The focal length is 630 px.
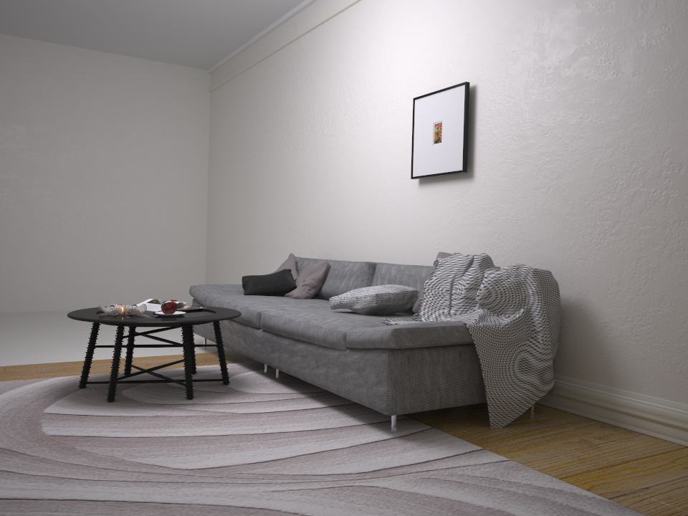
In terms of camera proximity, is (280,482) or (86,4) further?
(86,4)

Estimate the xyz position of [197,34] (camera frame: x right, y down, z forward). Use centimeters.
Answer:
(-165, -252, 724)

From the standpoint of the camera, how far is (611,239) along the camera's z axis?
3.11 m

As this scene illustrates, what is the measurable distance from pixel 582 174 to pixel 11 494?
2.87 meters

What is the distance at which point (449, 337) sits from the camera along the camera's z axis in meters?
2.89

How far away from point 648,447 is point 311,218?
3868mm

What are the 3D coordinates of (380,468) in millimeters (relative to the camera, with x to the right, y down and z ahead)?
(140, 793, 2393)

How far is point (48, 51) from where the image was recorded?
7742 mm

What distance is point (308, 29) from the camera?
607 cm

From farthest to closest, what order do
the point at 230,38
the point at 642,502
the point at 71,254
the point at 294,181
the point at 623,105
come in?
the point at 71,254 > the point at 230,38 > the point at 294,181 > the point at 623,105 > the point at 642,502

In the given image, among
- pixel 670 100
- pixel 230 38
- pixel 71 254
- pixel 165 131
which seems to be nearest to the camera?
pixel 670 100

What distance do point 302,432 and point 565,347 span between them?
59.0 inches

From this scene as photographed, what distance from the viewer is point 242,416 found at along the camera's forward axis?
3.10 meters

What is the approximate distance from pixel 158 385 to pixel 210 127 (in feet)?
18.3

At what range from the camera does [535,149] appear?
356 cm

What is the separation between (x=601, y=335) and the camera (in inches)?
124

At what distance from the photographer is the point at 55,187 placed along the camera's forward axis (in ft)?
25.7

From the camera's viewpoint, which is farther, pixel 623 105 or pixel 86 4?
pixel 86 4

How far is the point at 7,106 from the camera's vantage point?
7.55 metres

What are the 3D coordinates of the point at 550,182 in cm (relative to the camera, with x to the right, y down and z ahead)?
(114, -42, 347)

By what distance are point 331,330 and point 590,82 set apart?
1.86m

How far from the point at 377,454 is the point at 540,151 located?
1.96 meters

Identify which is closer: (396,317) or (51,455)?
(51,455)
